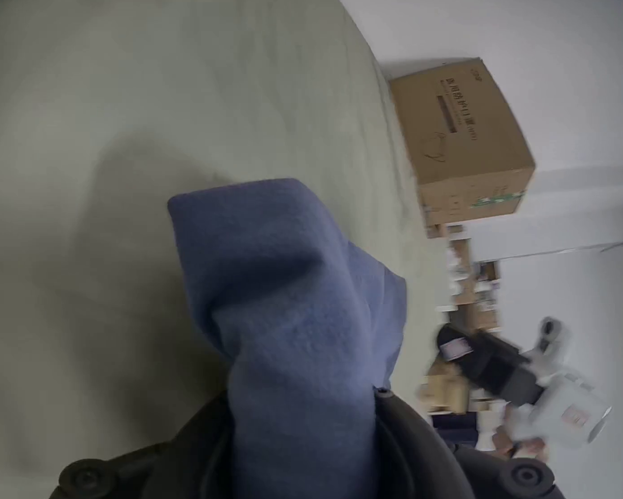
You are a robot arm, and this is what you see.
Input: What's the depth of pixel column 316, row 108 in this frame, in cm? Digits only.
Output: 25
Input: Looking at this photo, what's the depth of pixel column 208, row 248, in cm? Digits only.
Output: 8
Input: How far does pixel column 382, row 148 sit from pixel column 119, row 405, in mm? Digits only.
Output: 534
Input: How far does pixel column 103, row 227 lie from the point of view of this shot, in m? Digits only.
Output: 0.07
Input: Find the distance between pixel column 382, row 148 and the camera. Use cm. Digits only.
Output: 48
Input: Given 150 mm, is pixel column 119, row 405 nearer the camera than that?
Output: yep
